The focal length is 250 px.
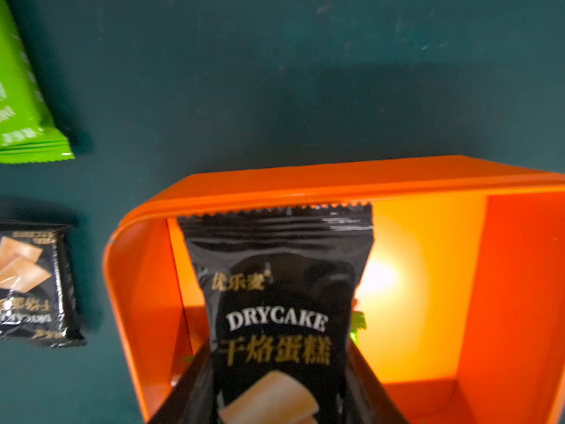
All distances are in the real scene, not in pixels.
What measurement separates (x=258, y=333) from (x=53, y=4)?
6.38 inches

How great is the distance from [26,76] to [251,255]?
136 millimetres

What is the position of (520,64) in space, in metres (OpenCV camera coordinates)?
(0.118, -0.069, 0.123)

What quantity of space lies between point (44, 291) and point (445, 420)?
0.266 m

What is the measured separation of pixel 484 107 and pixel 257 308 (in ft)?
0.484

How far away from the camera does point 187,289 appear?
0.507 feet

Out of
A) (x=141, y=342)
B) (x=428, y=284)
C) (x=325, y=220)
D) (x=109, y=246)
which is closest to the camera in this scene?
(x=325, y=220)

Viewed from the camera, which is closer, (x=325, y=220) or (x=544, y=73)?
(x=325, y=220)

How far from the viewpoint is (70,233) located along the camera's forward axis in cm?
14.5

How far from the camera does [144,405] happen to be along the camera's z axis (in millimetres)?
108

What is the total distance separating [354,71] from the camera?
122 millimetres

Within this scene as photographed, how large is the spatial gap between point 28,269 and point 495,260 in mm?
252

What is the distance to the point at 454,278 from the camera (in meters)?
0.154

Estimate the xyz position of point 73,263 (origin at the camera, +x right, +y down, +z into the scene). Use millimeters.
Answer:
(-127, 29, 151)

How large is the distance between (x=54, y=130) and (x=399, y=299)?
20.8 cm

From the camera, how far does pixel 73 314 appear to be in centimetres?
15.0

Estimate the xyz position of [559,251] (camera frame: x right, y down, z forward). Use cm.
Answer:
(11.3, 1.5, 10.2)

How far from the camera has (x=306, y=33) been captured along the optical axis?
0.117 metres

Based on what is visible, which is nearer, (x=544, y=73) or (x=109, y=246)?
(x=109, y=246)

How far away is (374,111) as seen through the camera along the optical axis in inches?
5.03

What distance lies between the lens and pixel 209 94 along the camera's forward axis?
0.407 ft

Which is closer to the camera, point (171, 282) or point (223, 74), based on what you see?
point (223, 74)

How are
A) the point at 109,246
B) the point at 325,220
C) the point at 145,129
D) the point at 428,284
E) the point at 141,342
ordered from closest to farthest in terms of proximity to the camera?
the point at 325,220
the point at 109,246
the point at 141,342
the point at 145,129
the point at 428,284
